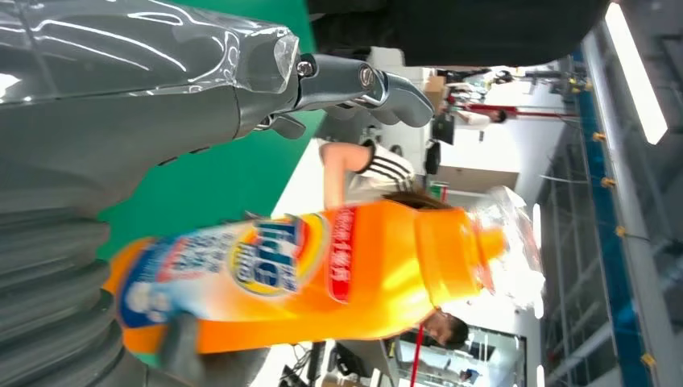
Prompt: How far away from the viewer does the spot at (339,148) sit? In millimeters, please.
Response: Somewhere near 1084 mm.

